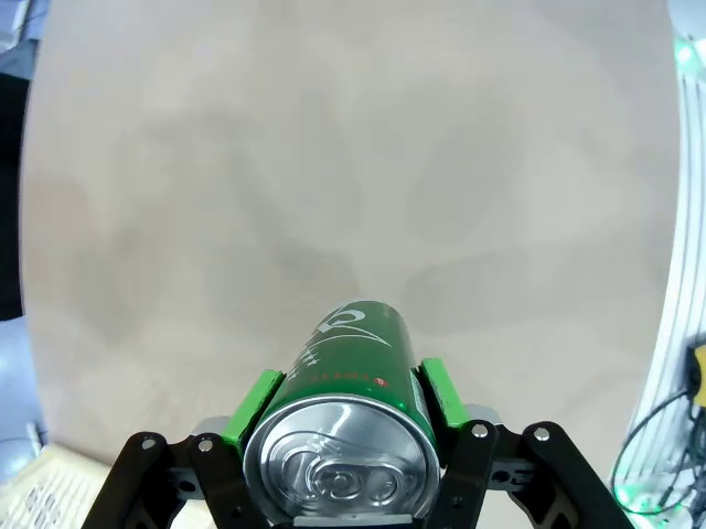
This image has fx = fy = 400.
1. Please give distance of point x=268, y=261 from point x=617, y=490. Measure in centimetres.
roughly 59.7 centimetres
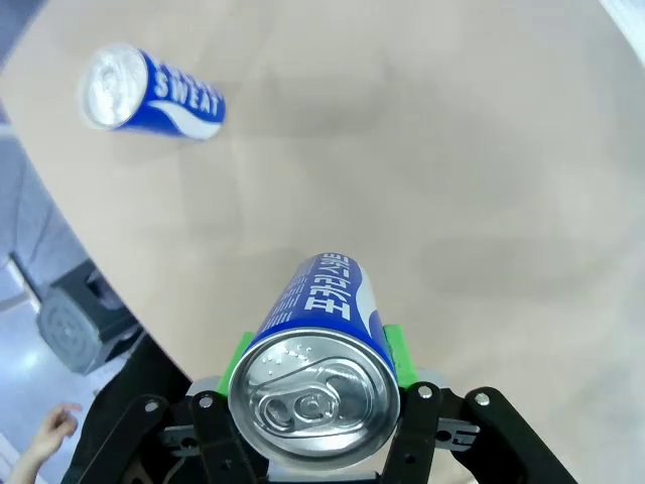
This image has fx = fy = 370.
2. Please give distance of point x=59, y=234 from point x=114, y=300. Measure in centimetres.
roughly 39.8 centimetres
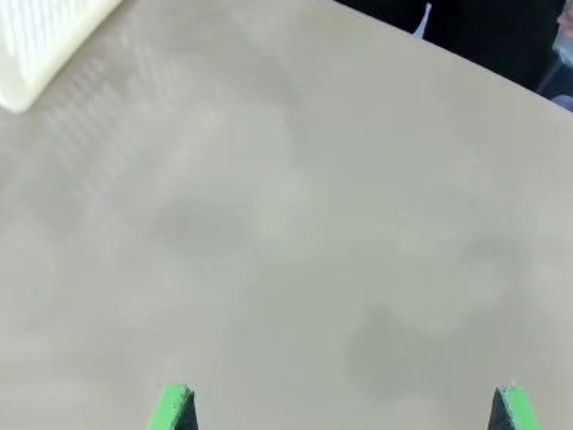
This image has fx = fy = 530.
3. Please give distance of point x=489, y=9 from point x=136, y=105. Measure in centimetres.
roughly 41.4 centimetres
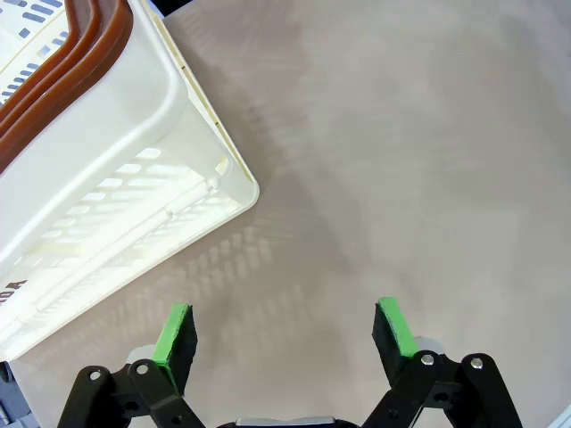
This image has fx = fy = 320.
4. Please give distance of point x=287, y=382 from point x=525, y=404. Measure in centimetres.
roughly 23.5 centimetres
